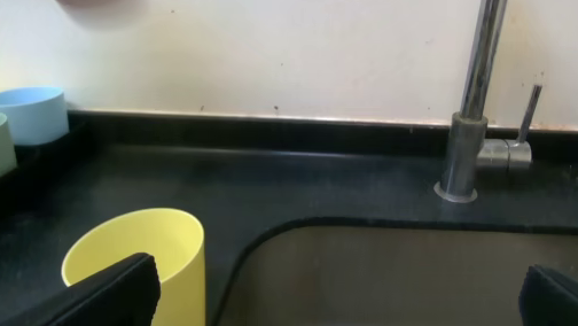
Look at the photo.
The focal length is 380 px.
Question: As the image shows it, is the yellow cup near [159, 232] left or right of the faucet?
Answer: left

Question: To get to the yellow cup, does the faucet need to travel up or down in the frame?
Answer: down

